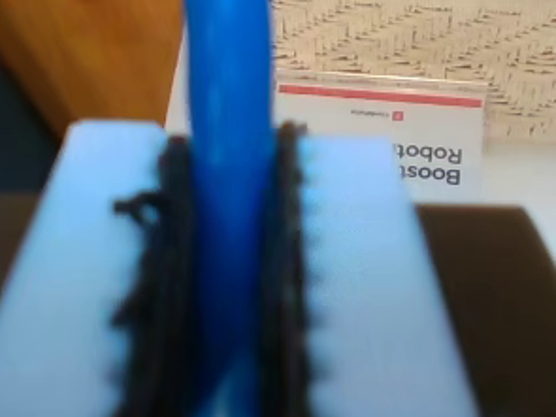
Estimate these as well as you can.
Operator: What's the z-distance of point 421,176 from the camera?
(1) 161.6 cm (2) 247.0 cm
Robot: 1
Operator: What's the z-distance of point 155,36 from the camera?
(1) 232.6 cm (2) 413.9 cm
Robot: 1
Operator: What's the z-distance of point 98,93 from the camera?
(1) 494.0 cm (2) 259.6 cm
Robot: 2
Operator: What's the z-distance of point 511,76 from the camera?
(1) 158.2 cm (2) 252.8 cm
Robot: 1
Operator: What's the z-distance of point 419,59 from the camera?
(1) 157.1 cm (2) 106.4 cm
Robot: 1
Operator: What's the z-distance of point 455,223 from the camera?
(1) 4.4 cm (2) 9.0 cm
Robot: 2
